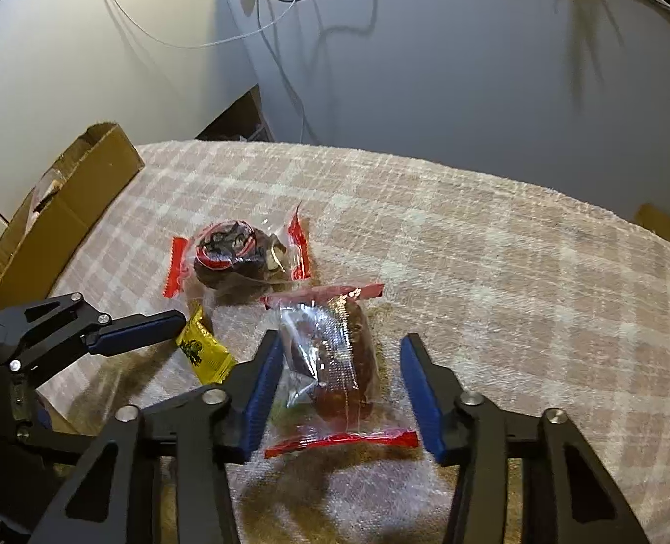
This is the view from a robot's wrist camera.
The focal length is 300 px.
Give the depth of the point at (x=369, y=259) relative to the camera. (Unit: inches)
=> 6.3 in.
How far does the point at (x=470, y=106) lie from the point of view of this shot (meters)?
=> 0.475 m.
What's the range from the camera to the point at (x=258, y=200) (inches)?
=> 7.9 in.
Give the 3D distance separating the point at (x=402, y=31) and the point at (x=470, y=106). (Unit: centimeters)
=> 19.2 cm.
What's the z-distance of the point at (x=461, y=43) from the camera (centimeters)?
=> 37.5 cm.
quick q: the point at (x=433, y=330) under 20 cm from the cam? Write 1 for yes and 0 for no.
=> 1
